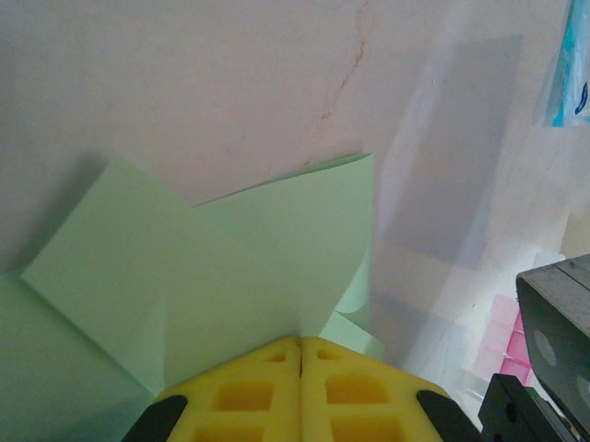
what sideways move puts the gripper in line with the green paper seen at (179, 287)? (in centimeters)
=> Should be 2.3 cm left.
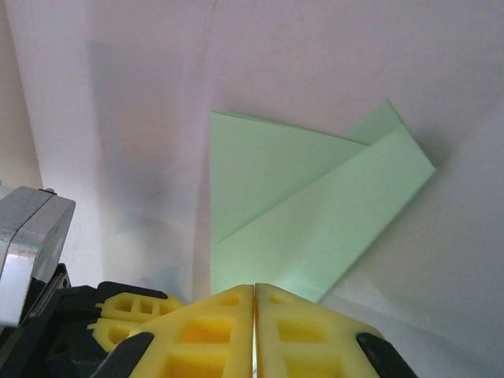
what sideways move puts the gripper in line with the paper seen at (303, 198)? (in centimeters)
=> Should be 1.7 cm right.
